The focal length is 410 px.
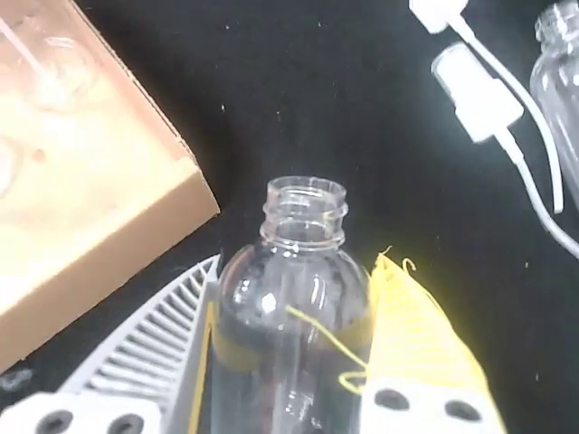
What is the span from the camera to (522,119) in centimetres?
21.1

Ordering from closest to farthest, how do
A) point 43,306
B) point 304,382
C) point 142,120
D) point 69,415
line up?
point 69,415, point 304,382, point 43,306, point 142,120

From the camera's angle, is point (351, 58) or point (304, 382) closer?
point (304, 382)

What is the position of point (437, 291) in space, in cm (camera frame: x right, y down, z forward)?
(7.1, 3.5, 18.5)

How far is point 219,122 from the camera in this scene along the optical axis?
0.222 metres

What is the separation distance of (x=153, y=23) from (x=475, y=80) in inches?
7.27

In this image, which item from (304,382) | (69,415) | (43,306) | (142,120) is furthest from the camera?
(142,120)

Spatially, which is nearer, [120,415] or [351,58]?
[120,415]

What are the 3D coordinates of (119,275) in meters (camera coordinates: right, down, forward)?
(-0.069, 0.027, 0.178)

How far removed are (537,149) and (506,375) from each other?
11.0cm

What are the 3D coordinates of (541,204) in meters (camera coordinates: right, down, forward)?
(0.124, -0.004, 0.197)

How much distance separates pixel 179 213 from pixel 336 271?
8.3cm

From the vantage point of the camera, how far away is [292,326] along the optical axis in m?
0.102

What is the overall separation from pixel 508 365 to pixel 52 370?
195 mm

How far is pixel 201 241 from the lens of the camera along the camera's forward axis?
196mm

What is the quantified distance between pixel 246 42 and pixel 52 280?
0.166 metres

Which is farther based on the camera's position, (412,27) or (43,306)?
(412,27)

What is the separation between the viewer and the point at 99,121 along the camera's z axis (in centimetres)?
21.4

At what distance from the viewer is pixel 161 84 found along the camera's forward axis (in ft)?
0.758

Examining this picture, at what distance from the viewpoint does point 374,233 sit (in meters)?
0.196

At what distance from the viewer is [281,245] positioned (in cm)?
11.2

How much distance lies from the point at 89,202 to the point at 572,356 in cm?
22.8

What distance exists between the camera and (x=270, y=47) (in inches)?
9.34
